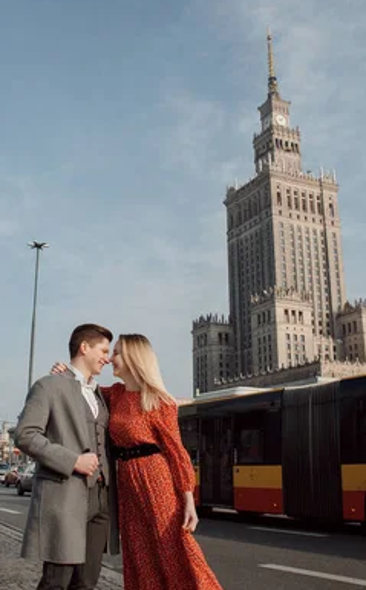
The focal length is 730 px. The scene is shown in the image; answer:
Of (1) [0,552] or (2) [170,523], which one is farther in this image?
(1) [0,552]

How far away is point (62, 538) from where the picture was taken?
390 centimetres

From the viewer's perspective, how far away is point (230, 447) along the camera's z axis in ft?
56.6

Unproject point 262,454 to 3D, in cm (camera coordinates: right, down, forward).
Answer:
(173, 347, 1605)

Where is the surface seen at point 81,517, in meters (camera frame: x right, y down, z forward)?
(-0.55, 1.21, 4.01)

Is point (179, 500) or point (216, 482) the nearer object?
point (179, 500)

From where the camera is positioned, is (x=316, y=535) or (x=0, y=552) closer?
(x=0, y=552)

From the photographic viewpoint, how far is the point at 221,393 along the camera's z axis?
1842 centimetres

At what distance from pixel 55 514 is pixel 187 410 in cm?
1534

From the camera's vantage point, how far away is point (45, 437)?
396 centimetres

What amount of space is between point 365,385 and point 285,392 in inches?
98.8

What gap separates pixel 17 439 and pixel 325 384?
1175 cm

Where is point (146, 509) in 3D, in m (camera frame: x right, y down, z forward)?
(-0.20, 1.18, 4.05)

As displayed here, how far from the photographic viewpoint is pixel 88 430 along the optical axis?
4137 mm

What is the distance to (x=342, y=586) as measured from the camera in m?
7.91

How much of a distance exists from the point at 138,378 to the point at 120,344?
226 millimetres

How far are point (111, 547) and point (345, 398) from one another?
10539 millimetres

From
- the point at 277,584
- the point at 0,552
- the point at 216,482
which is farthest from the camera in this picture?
the point at 216,482

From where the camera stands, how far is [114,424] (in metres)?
4.17

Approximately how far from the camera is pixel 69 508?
13.0ft

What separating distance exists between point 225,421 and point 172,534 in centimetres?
1369

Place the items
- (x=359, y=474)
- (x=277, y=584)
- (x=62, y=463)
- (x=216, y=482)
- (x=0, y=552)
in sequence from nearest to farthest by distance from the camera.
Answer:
(x=62, y=463) → (x=277, y=584) → (x=0, y=552) → (x=359, y=474) → (x=216, y=482)

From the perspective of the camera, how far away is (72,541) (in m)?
3.92
